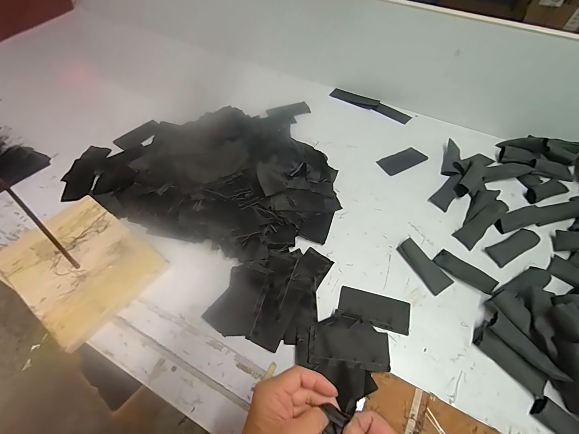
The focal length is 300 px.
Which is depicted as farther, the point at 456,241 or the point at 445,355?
the point at 456,241

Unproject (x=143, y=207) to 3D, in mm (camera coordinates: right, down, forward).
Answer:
(-263, -16, 536)

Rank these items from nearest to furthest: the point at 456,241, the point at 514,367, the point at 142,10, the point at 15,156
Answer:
the point at 514,367 < the point at 456,241 < the point at 15,156 < the point at 142,10

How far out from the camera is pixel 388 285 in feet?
1.74

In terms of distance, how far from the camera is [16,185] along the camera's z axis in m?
0.65

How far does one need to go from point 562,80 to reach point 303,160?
0.60 metres

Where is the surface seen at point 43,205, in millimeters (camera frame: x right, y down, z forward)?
(-511, -25, 620)

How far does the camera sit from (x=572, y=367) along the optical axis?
1.301ft

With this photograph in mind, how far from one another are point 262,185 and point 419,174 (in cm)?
37.9

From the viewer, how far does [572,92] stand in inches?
26.09

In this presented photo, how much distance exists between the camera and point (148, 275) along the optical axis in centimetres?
52.0

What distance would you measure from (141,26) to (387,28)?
933 millimetres

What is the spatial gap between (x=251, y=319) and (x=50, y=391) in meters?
1.12

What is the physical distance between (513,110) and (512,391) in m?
0.64

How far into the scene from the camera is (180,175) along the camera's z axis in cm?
55.3

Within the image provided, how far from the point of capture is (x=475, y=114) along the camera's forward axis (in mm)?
761

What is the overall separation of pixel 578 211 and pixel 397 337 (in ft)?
1.57

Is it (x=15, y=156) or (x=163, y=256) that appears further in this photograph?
(x=15, y=156)

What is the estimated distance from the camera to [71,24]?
3.817 ft

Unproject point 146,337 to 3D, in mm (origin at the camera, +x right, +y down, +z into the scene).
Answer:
(-224, 189, 468)

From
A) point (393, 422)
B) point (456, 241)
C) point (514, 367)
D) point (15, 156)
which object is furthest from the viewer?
point (15, 156)

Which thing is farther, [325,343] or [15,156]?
[15,156]

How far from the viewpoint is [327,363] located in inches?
16.75
